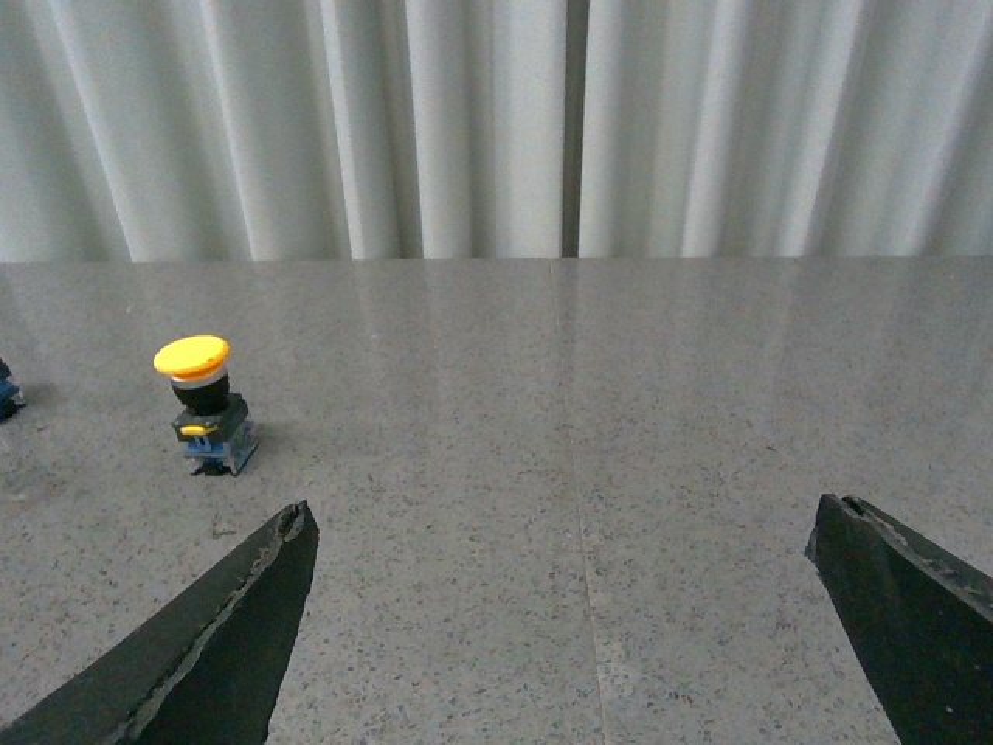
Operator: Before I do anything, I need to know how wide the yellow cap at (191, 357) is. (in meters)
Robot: approximately 0.036 m
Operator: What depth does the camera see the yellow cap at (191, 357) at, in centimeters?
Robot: approximately 33.5 cm
